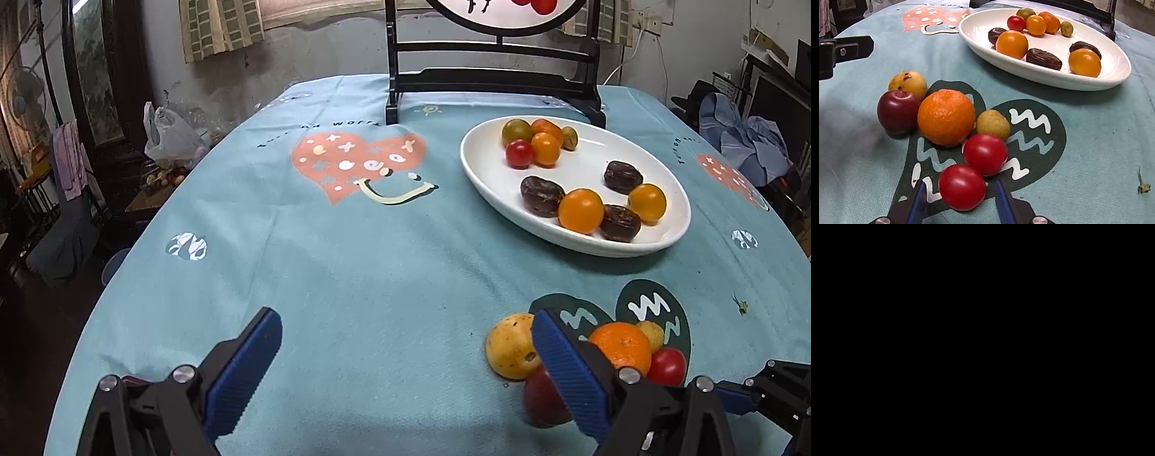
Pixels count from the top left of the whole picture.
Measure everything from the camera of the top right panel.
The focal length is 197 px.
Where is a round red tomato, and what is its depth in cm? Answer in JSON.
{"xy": [961, 187], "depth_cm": 11.4}
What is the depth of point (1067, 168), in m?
0.138
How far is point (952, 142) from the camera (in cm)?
14.7
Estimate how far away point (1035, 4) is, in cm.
44.0
